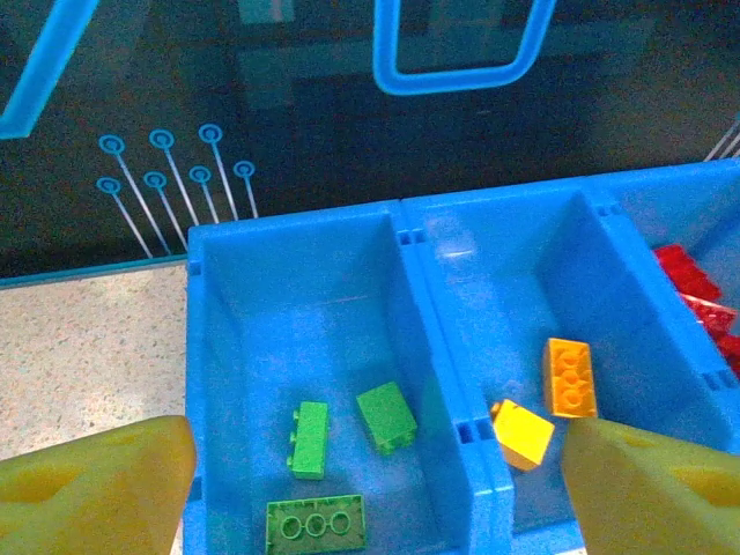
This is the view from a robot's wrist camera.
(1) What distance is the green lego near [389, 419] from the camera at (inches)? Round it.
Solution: approx. 13 in
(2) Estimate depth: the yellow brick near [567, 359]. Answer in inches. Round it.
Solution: approx. 14 in
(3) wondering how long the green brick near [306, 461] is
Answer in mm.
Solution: approx. 50 mm
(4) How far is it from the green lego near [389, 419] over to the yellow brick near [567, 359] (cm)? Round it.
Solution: approx. 16 cm
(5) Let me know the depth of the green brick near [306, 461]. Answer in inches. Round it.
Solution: approx. 12 in
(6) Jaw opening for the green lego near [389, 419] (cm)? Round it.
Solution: approx. 3 cm
